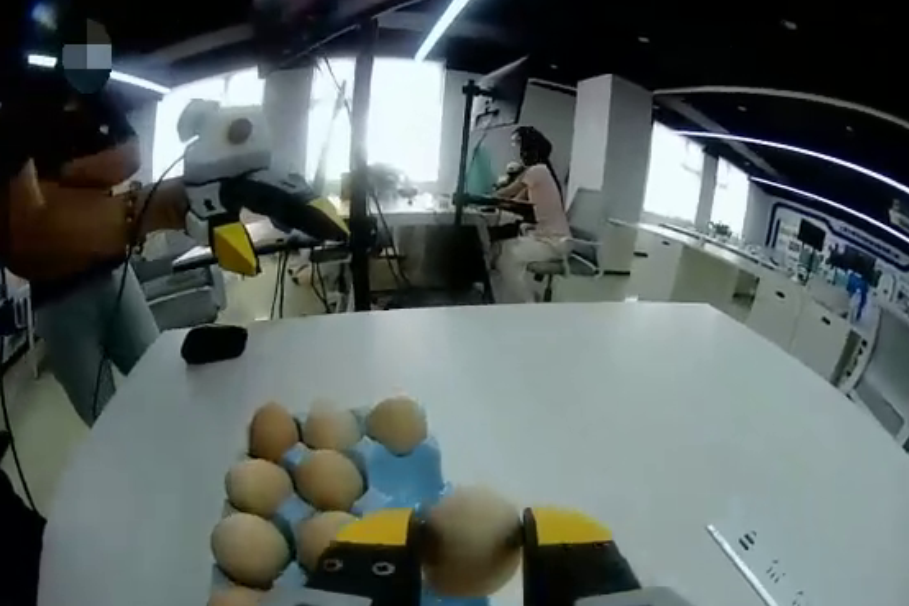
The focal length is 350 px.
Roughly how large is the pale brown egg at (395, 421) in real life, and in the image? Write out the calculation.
Real span ≈ 3.9 cm
Edge pixels: (378, 404), (418, 443)
Span in the image = √((418 - 378)² + (443 - 404)²) = 56 px
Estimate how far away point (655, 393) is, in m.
0.364
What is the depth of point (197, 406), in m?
0.266
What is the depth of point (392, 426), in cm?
22.1
